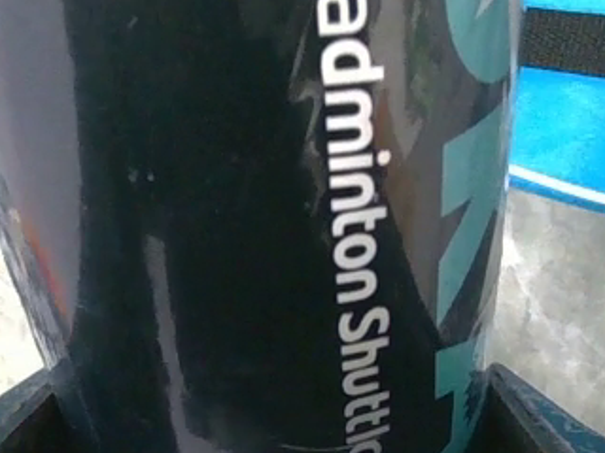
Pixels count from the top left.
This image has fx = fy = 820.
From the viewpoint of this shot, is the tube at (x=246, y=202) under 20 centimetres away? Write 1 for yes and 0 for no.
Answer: 1
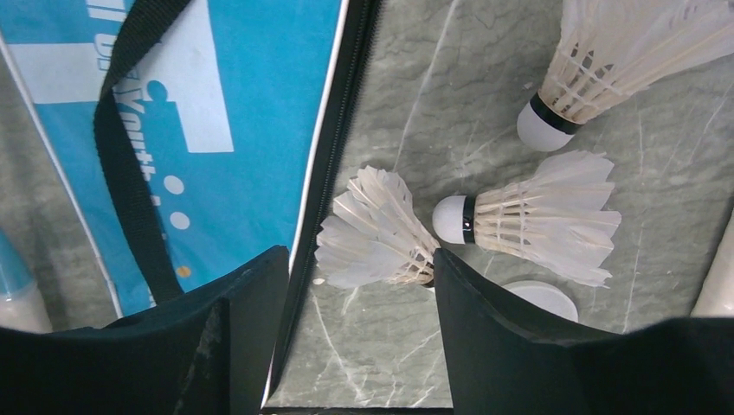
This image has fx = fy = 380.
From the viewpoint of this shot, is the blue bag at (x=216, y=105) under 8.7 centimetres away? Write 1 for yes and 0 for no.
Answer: 0
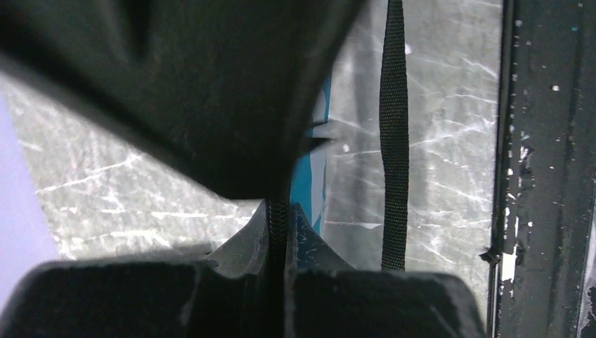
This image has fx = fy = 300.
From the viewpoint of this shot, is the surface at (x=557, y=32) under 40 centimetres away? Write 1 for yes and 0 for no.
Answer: 1
